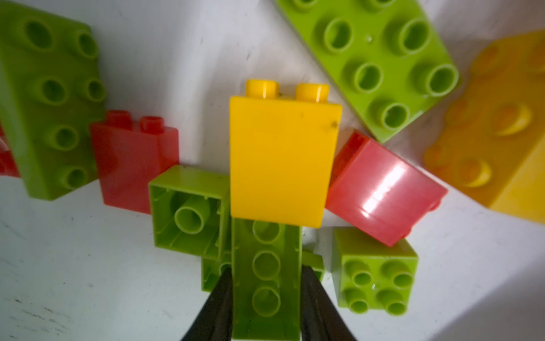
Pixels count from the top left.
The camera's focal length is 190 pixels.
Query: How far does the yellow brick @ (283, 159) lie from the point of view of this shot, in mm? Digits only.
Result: 58
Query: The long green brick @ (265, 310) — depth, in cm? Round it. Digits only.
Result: 9
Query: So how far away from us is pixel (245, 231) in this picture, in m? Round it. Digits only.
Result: 0.09
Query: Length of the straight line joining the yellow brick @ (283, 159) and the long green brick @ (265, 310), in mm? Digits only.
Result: 70
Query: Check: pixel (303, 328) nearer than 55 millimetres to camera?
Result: no
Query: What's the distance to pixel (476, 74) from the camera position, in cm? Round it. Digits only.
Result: 7
